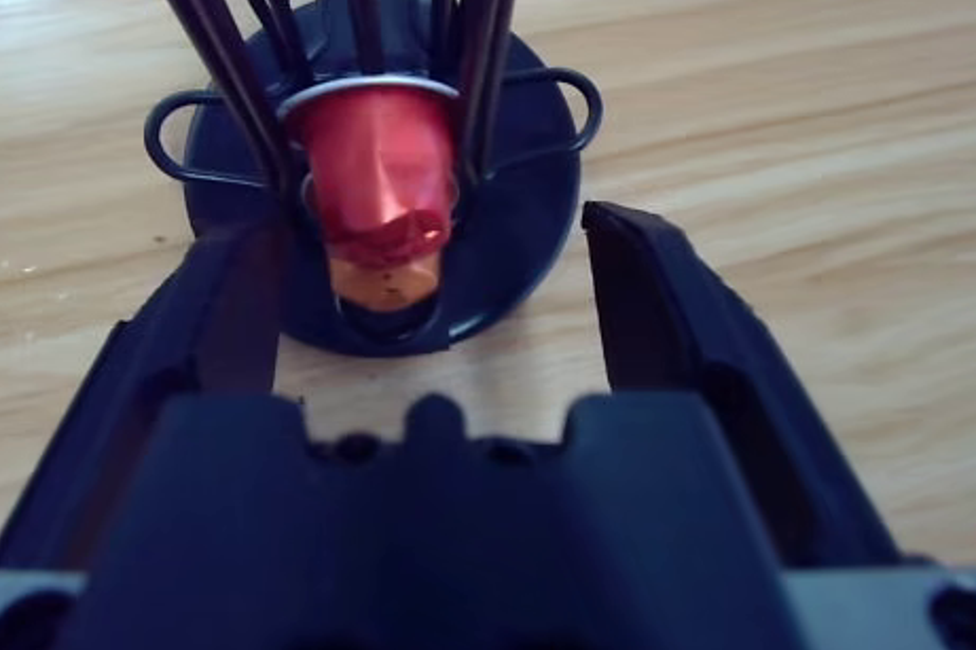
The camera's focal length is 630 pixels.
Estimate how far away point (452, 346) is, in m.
0.169
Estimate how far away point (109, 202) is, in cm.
17.9
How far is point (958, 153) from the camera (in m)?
0.190
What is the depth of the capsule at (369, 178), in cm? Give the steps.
True size ≈ 3.5 cm
Edges: (369, 77), (369, 265)
Size in pixels = 265 - 77 = 188 px
Depth = focal length * true size / size in pixels = 630 * 3.5 / 188 = 11.7 cm
